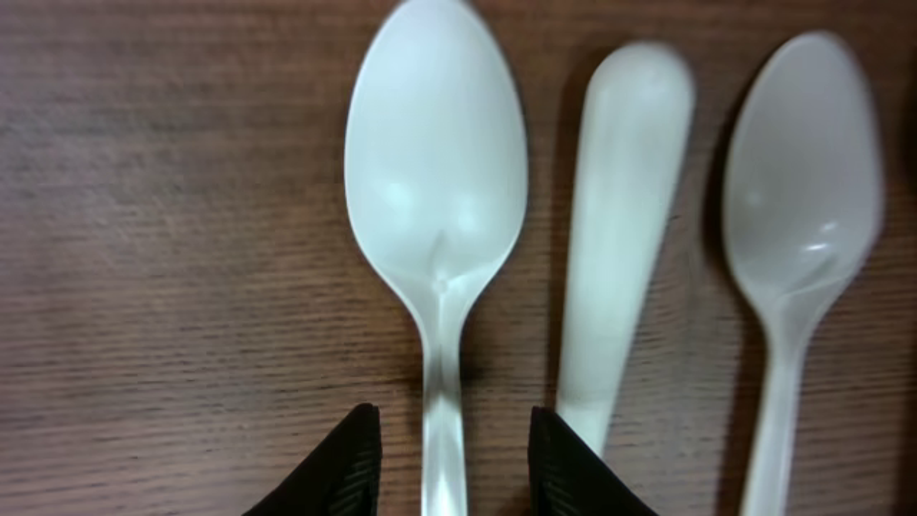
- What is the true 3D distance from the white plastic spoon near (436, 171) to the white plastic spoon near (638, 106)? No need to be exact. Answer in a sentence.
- It's about 2 inches.
